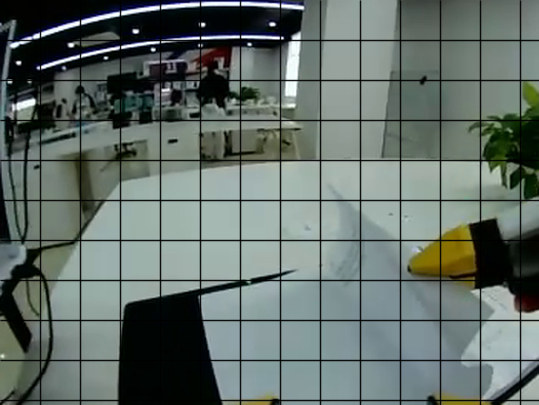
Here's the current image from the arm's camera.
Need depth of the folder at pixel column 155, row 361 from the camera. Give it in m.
Approx. 0.31 m.
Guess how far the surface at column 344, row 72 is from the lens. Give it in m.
Approx. 2.78 m.
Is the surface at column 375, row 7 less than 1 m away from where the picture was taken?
No.
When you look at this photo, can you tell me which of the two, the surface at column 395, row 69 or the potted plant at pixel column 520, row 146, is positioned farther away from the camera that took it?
The surface at column 395, row 69.
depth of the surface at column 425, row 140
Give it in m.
Approx. 3.15 m.
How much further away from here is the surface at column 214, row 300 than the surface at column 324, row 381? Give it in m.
Approx. 0.14 m.
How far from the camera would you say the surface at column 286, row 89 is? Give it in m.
Approx. 6.67 m.
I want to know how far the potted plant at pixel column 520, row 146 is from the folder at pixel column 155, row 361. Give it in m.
Approx. 0.98 m.
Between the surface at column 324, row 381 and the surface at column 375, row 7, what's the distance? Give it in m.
Approx. 3.23 m.
